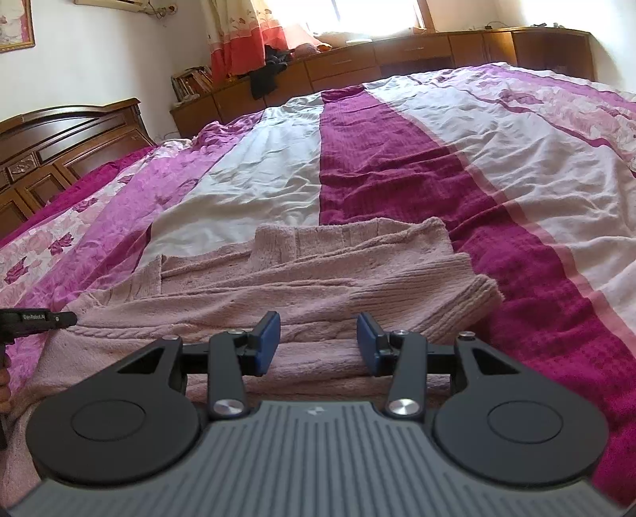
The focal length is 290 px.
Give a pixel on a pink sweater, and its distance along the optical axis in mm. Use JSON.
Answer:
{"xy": [319, 278], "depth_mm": 238}

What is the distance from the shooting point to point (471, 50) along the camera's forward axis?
169.9 cm

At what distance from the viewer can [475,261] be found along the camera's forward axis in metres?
0.201

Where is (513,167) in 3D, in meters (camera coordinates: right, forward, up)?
(0.221, 0.273, 0.092)

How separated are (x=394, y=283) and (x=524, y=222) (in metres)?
0.143

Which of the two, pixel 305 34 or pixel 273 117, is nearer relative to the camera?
pixel 273 117

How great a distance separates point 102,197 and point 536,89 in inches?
54.92

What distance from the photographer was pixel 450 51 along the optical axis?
5.803ft

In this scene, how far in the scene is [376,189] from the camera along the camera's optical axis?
13.15 inches

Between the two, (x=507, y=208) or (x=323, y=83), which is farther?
(x=323, y=83)

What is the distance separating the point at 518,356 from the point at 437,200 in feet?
0.640

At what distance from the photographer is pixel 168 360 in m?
0.072

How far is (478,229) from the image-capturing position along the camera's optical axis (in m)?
0.232

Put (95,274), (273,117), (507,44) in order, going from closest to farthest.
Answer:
(95,274), (273,117), (507,44)

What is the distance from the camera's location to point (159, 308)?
251mm

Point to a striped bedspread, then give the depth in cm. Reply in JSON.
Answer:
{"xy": [397, 159], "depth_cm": 37.3}

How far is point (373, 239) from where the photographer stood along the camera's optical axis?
0.821ft

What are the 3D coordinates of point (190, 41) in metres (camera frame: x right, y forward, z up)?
(-1.175, 2.076, 1.924)

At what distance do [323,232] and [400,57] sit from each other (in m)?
2.233

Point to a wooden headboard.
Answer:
(60, 138)
